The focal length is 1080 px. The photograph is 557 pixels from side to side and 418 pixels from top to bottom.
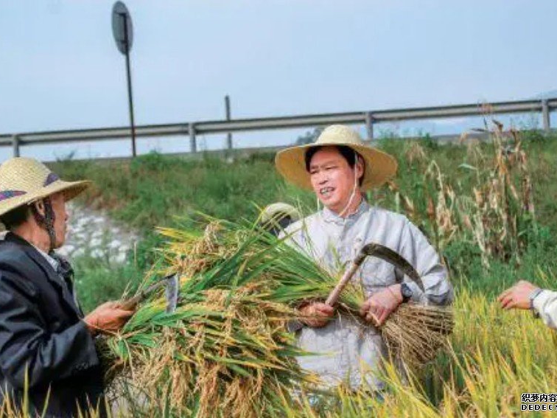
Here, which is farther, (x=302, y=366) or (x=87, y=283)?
(x=87, y=283)

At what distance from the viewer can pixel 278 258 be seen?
3.65 m

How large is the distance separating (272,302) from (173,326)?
325 millimetres

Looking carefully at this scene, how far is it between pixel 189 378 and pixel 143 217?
10623 millimetres

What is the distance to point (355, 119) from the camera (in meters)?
17.4

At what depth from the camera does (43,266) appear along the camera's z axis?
11.4ft

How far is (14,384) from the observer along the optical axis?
3.40m

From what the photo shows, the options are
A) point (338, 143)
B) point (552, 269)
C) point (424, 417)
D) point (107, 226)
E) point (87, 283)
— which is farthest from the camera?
point (107, 226)

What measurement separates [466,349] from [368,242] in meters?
1.23

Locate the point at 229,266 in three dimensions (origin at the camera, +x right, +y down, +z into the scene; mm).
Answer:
(-160, 188, 3520)

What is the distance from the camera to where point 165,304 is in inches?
136

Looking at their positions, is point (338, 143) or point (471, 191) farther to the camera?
point (471, 191)

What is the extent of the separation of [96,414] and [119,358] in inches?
7.6

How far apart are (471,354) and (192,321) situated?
1787 mm

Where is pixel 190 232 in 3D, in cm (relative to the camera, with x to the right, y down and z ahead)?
(-30, 8, 371)

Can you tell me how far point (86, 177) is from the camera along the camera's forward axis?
15349 mm

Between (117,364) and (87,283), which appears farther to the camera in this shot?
(87,283)

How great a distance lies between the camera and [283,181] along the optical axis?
1300 centimetres

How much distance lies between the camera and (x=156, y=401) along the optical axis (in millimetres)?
3482

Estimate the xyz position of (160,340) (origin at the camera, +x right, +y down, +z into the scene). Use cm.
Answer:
(-37, 42, 339)

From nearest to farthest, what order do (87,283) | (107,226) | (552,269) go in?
(552,269) → (87,283) → (107,226)

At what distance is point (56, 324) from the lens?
3445mm

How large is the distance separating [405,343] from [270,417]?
1.75 feet
